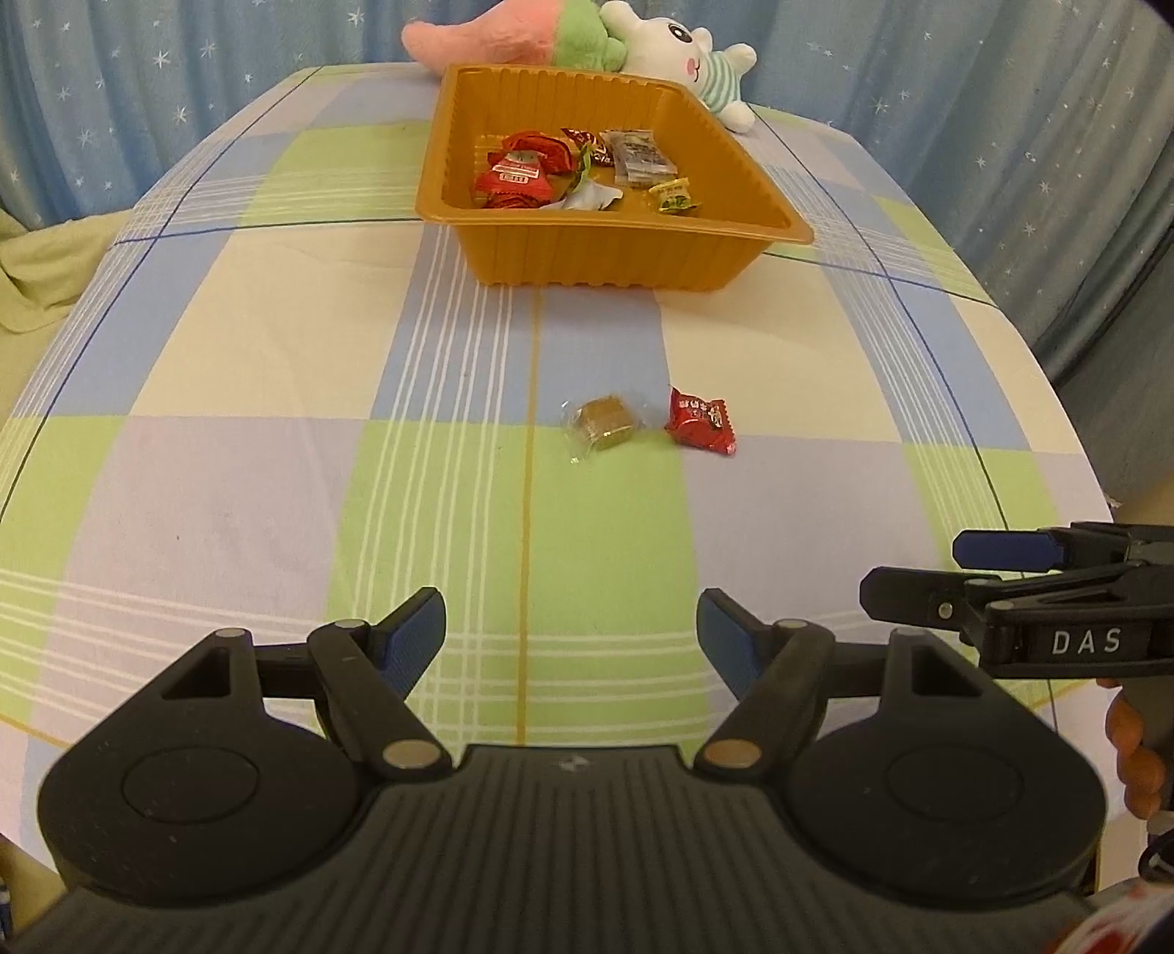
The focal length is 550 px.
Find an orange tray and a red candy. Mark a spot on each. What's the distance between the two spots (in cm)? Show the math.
Orange tray: pixel (629, 243), depth ≈ 27.1 cm
Red candy: pixel (698, 422), depth ≈ 24.9 cm
Difference in the image plane ≈ 10.1 cm
Depth difference = 27.1 - 24.9 = 2.2 cm
Total distance = sqrt(difference in the image plane^2 + depth difference^2) = sqrt(10.1^2 + 2.2^2) = 10.3 cm
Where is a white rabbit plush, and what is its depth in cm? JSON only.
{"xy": [662, 51], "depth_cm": 42.9}
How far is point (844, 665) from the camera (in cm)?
8.5
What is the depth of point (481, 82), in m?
0.375
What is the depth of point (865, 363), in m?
0.320
